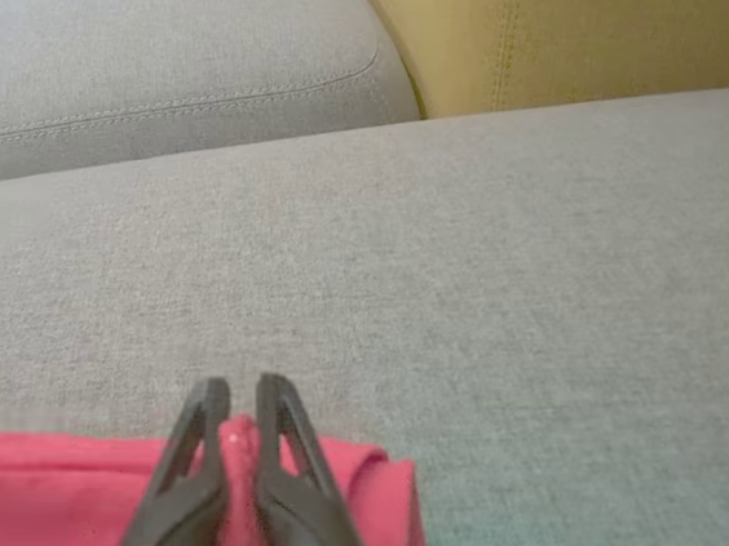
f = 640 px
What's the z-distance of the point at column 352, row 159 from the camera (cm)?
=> 30.1 centimetres
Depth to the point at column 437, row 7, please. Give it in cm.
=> 50.9 centimetres
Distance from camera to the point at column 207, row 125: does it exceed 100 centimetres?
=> No
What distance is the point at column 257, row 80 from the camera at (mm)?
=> 491 millimetres
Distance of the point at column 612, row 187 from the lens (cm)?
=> 26.6 centimetres
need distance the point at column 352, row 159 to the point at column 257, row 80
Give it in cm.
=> 22.4 centimetres
